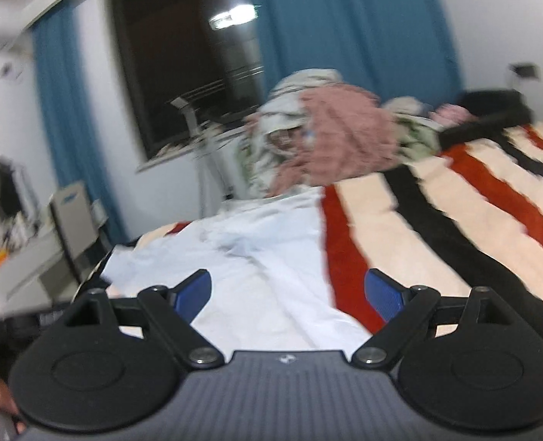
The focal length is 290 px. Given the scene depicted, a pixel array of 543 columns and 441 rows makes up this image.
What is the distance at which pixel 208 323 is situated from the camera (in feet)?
1.308

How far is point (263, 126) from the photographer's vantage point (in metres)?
1.345

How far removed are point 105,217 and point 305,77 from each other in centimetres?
161.1

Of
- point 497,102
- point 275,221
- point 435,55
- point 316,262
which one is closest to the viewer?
point 316,262

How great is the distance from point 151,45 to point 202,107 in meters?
0.652

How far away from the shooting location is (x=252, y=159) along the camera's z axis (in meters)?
1.525

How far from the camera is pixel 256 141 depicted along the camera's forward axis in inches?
55.38

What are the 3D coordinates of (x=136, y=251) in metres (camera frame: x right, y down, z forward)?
(-0.375, 0.089, 0.725)

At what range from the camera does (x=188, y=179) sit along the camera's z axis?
6.148 ft

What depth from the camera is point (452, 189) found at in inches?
21.54

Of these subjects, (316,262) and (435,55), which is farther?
(435,55)

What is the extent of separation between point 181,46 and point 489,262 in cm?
211.7

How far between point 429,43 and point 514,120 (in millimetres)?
895

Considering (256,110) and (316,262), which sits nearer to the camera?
(316,262)

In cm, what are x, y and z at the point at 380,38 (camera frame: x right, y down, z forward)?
(70.1, -119.6, 149.7)

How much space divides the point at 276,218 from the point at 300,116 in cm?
77.2

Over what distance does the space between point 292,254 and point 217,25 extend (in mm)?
1867

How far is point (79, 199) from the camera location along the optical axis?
132.7 cm

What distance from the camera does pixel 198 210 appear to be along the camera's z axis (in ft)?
6.318

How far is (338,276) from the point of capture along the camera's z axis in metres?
0.422

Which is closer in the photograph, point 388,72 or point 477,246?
point 477,246

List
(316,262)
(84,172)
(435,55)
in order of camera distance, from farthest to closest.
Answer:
(84,172)
(435,55)
(316,262)

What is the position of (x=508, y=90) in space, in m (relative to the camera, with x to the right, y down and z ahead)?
(1.384, -0.754, 1.106)
